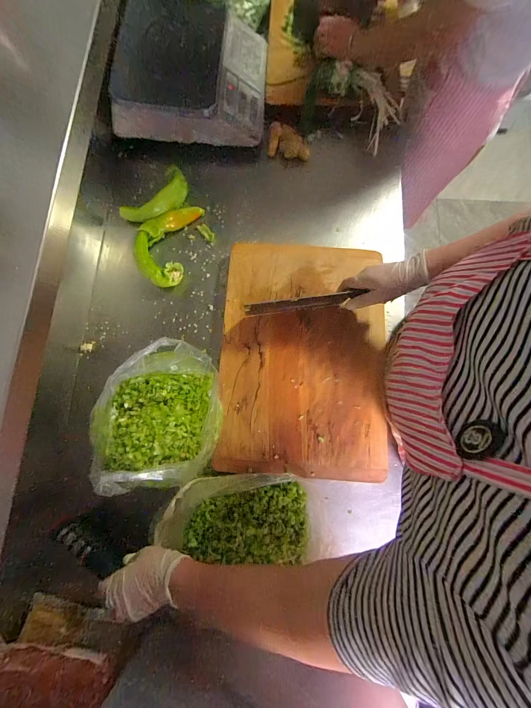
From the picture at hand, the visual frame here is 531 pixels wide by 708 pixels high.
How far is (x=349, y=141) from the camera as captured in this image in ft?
2.351

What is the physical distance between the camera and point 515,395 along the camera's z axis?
0.209 metres

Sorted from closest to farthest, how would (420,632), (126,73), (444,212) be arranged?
(420,632) → (126,73) → (444,212)

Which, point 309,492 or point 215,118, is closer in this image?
point 309,492

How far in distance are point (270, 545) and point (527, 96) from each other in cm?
247.1

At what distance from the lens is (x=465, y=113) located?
691 mm

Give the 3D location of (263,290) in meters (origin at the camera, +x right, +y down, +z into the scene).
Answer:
(-0.004, -0.138, 0.596)

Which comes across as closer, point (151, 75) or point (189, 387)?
point (189, 387)

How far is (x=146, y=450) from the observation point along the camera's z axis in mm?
463

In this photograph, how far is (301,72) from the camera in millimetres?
671

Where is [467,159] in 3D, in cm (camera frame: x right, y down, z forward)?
(62.0, -59.8, 83.8)

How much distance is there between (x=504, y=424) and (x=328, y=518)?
42.5 cm

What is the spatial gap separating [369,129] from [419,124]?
133 mm

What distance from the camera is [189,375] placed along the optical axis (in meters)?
0.526

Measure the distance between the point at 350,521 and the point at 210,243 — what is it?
0.678 meters

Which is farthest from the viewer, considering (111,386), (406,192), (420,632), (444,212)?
(444,212)

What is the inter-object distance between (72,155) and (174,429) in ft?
2.152

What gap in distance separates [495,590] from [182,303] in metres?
0.628

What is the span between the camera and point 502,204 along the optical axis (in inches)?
60.13

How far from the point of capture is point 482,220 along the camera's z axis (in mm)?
1559

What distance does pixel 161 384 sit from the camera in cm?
50.6

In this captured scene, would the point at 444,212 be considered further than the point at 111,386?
Yes

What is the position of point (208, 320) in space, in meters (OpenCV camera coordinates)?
(-0.130, -0.076, 0.619)
